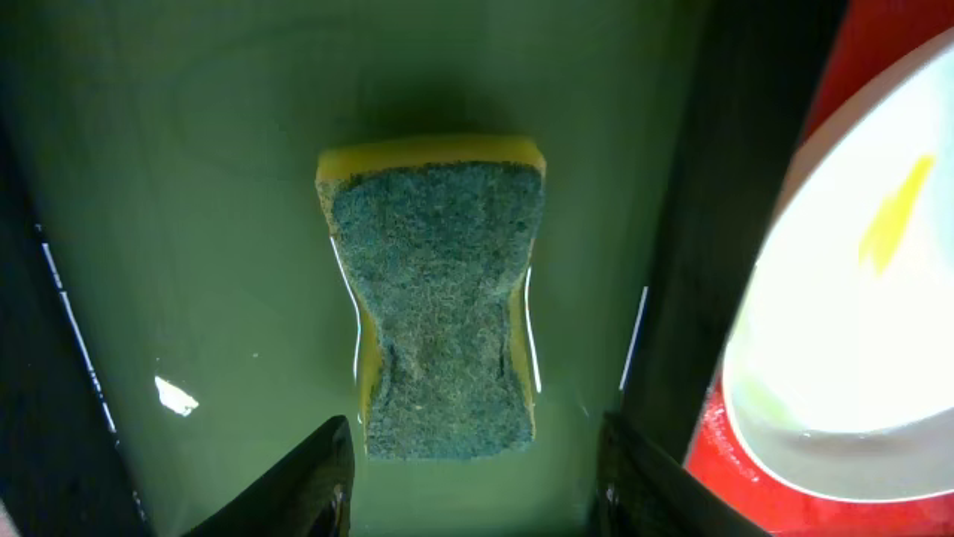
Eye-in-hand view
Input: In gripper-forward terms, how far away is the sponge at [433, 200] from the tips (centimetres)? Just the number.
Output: 3.7
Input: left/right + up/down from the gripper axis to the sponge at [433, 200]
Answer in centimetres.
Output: 1.0 to the left; 3.7 up
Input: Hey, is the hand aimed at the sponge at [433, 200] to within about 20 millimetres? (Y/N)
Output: N
